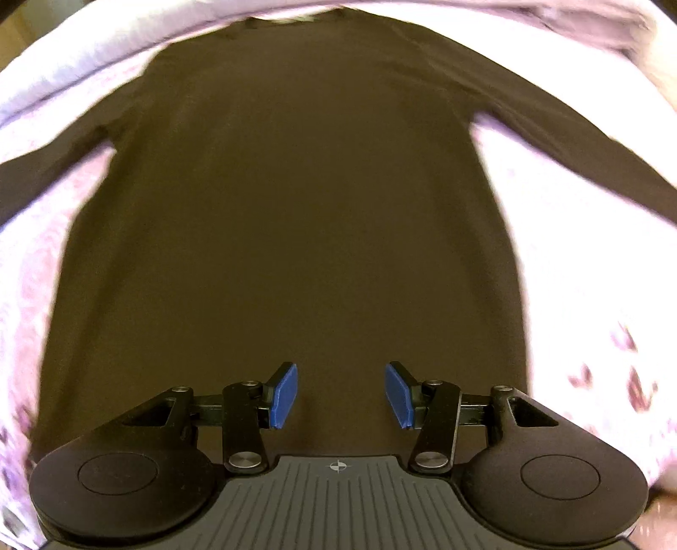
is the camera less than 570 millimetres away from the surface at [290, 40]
Yes

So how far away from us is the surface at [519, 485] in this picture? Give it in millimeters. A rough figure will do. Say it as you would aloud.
Forty-four millimetres

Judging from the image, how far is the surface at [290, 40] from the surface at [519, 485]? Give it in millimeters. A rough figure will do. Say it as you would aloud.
Five hundred one millimetres

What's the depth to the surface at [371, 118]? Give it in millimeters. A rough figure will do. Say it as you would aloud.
Two hundred eighty-two millimetres

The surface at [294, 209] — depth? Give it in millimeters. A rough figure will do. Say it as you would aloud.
Two hundred forty-nine millimetres

